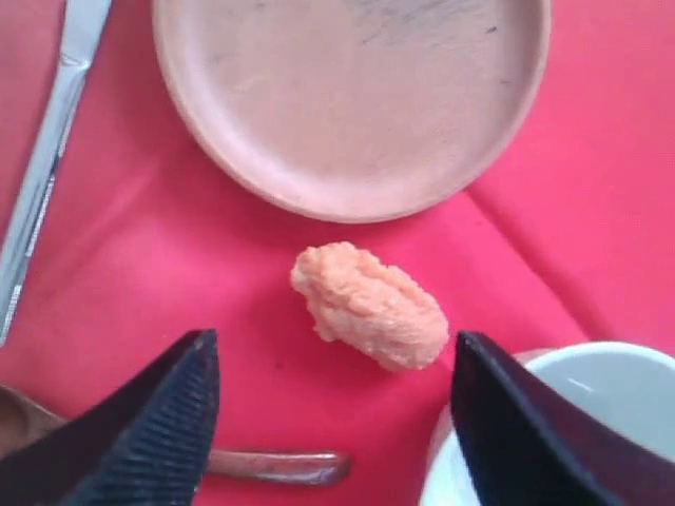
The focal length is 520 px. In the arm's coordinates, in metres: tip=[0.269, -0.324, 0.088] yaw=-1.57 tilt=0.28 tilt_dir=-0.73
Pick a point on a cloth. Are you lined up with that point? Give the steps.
Cloth: at (546, 255)
Where the gripper would land: (301, 283)
Offset right in the image ≈ 0.111 m
Offset up in the image ≈ 0.003 m
Image right, in the arm's axes = (cos(yaw), sin(yaw)) = (cos(-1.57), sin(-1.57)) = (0.001, -1.000)
Image up, in the arm's axes = (-sin(yaw), cos(yaw)) = (1.000, 0.001)
Move = offset right · image right + offset up · image up = 0.111 · (0.001, -1.000) + 0.003 · (1.000, 0.001) = (0.003, -0.111) m
New position = tip + move = (0.269, -0.324) + (0.003, -0.111) = (0.272, -0.435) m
Length of the move = √(0.003² + (-0.111)²) = 0.111 m
Lined up (within 0.02 m)? 0.111 ≥ 0.02, so no
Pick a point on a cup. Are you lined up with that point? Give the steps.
Cup: at (622, 382)
Where the gripper would land: (301, 283)
Offset right in the image ≈ 0.121 m
Offset up in the image ≈ -0.040 m
Image right, in the arm's axes = (cos(yaw), sin(yaw)) = (cos(-1.57), sin(-1.57)) = (0.001, -1.000)
Image up, in the arm's axes = (-sin(yaw), cos(yaw)) = (1.000, 0.001)
Move = offset right · image right + offset up · image up = 0.121 · (0.001, -1.000) + (-0.040) · (1.000, 0.001) = (-0.040, -0.121) m
New position = tip + move = (0.269, -0.324) + (-0.040, -0.121) = (0.229, -0.445) m
Length of the move = √((-0.040)² + (-0.121)²) = 0.127 m
Lined up (within 0.02 m)? 0.127 ≥ 0.02, so no
